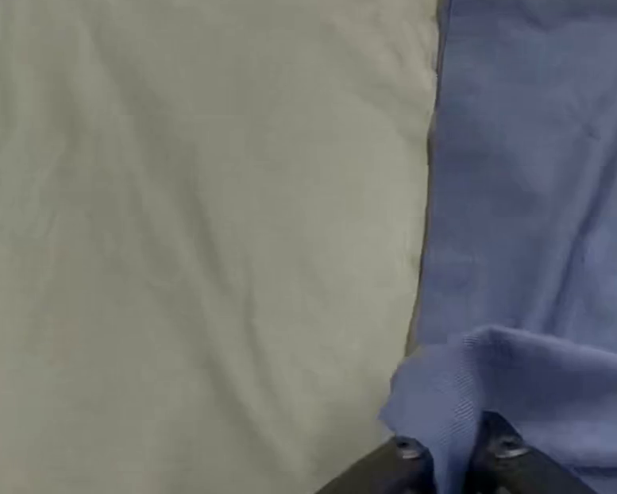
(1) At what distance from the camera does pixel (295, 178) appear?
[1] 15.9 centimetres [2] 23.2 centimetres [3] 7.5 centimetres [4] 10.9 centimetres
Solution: 2
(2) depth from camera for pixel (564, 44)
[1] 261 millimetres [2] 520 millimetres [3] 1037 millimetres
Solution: 1
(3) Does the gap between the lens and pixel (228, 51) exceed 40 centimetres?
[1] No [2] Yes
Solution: 1
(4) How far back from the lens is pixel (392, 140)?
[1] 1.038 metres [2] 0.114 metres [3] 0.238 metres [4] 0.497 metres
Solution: 3
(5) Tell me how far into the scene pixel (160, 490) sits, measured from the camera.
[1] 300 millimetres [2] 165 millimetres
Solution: 2
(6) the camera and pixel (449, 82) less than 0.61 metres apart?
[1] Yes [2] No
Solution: 1
